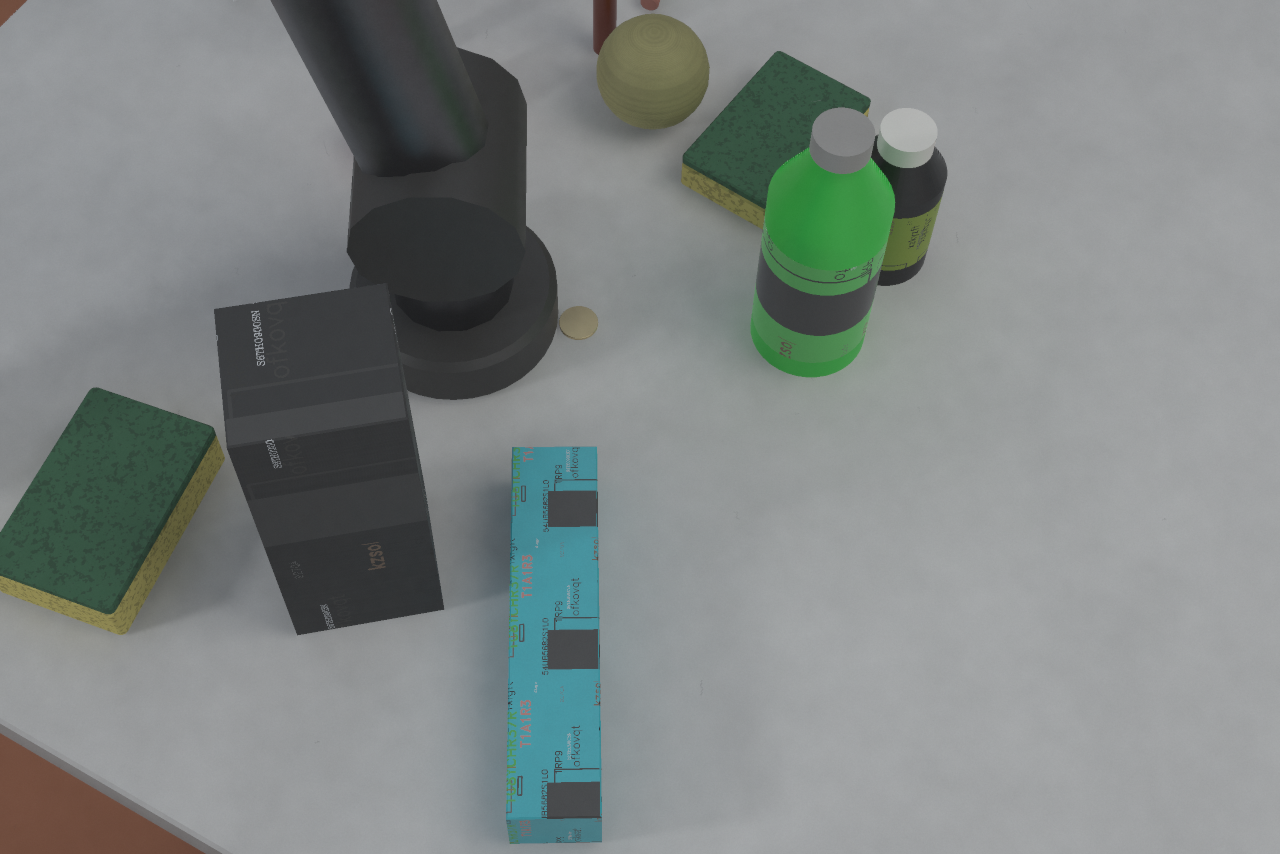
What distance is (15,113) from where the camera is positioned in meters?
1.030

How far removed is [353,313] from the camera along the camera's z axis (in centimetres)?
73.3

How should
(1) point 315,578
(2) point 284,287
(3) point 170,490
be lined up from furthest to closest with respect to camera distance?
1. (2) point 284,287
2. (3) point 170,490
3. (1) point 315,578

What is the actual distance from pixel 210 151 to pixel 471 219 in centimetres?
28.0

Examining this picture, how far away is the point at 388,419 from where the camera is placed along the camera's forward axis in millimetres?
707

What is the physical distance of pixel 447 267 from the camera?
0.841 meters

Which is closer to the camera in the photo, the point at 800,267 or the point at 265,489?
the point at 265,489

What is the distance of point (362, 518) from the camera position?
0.771 meters

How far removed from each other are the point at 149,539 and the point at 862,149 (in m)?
0.397

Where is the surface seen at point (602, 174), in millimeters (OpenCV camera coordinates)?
(-22, -149, 1014)

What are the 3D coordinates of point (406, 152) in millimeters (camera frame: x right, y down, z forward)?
(-107, -126, 788)

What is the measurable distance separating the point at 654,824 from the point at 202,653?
240 mm

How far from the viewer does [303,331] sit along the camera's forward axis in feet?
2.388

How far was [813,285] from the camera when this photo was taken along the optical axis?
2.858ft

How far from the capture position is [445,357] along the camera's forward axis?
906 mm

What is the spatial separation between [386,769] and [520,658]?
86 mm

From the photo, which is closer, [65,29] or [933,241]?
[933,241]
